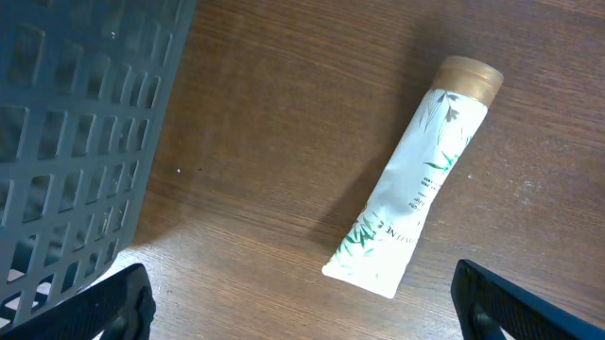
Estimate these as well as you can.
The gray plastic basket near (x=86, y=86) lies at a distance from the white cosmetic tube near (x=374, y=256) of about 240 mm.
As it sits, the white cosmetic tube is 45 mm tall.
